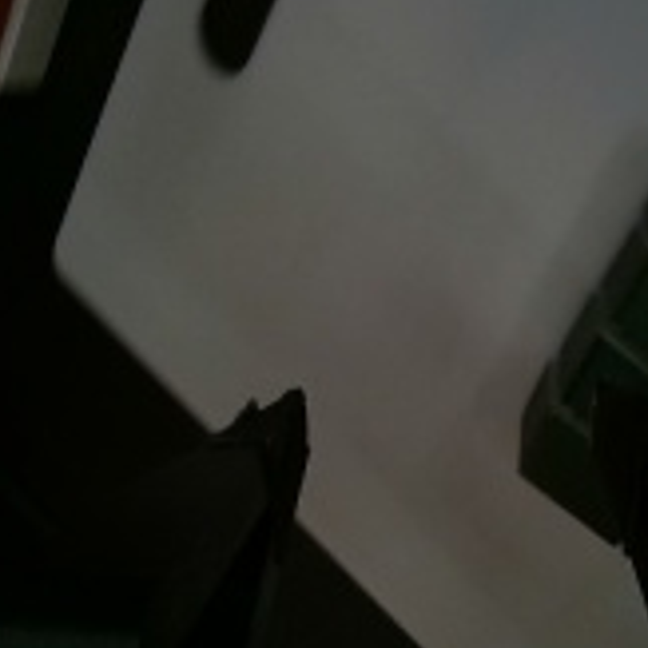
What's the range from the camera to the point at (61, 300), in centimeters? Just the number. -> 28.6
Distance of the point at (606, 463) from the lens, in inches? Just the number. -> 5.1
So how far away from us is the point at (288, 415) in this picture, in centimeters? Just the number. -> 12.9
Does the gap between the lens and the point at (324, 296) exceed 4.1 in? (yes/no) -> yes
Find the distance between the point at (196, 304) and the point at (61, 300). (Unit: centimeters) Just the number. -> 6.6
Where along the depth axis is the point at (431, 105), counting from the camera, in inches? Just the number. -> 8.5
